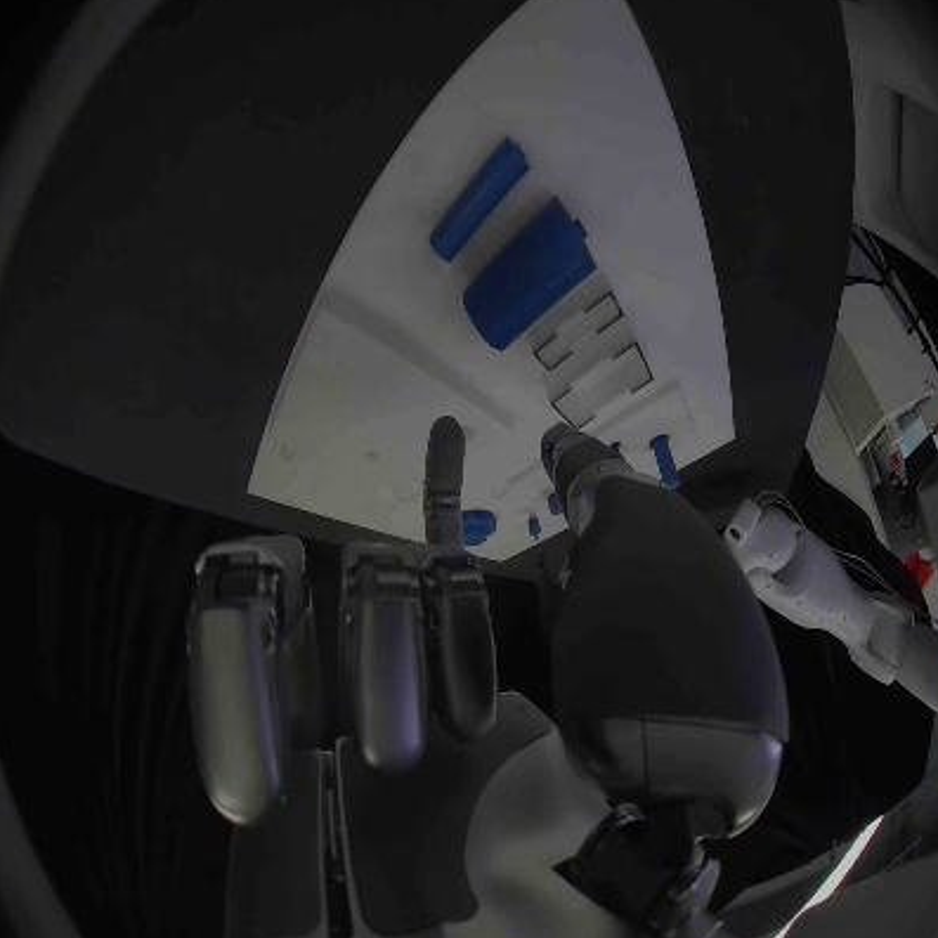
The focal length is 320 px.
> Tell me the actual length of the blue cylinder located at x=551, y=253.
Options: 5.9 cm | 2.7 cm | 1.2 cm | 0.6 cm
5.9 cm
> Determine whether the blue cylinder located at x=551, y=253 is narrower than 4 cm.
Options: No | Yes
Yes
